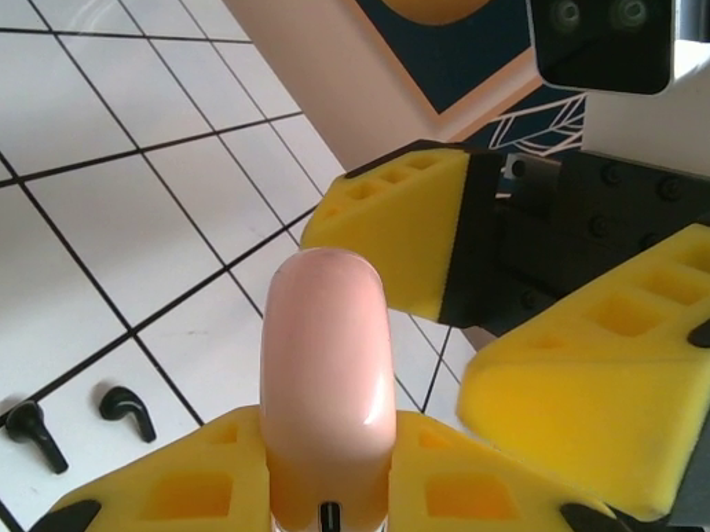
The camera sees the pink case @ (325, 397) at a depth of 7.4 centimetres.
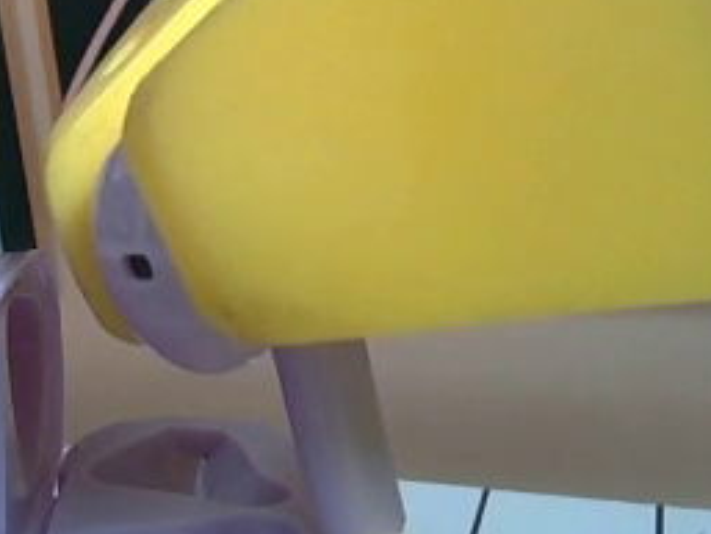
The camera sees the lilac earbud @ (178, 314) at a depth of 6.5 centimetres.
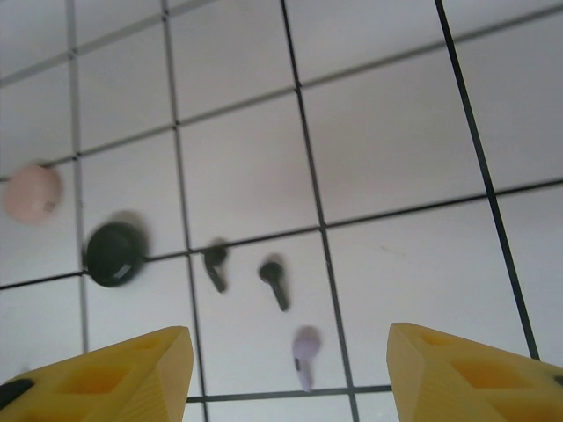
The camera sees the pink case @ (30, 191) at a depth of 28.2 centimetres.
